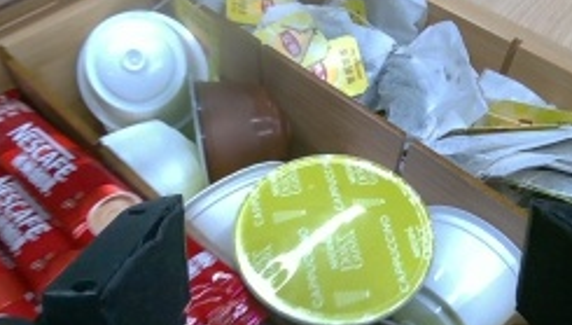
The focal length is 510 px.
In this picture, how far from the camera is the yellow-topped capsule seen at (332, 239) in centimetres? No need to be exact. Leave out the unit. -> 13
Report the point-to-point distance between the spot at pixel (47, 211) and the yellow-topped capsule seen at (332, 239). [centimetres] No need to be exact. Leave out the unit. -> 9
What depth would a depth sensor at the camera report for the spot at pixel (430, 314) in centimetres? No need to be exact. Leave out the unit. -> 15
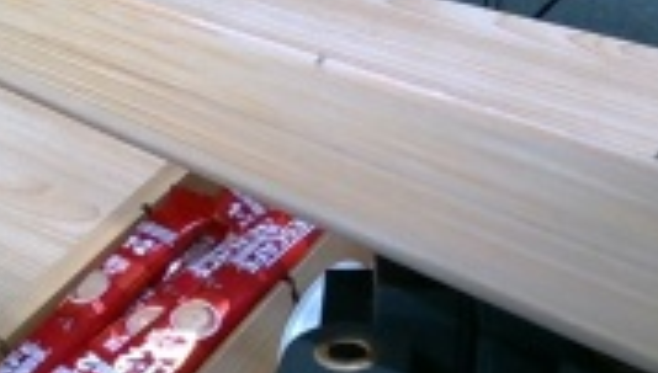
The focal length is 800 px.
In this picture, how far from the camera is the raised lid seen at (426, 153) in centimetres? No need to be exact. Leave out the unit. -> 7
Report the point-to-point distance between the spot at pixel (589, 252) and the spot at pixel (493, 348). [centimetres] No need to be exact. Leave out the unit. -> 2
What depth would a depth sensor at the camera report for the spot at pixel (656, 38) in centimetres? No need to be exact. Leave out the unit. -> 144
